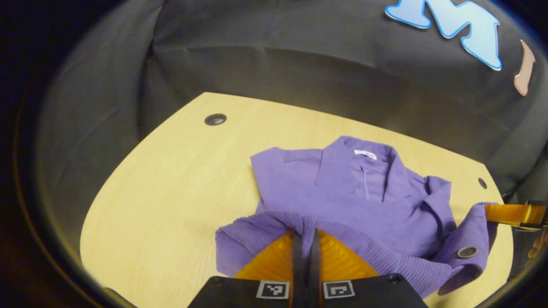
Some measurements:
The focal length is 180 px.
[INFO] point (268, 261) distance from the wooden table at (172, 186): 254 mm
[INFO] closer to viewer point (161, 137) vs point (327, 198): point (327, 198)
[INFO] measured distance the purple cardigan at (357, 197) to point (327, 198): 56 mm
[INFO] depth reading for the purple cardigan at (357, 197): 259 mm
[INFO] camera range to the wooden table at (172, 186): 275 mm
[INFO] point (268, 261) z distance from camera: 90 mm
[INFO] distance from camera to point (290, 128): 425 mm
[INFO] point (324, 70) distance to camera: 417 mm
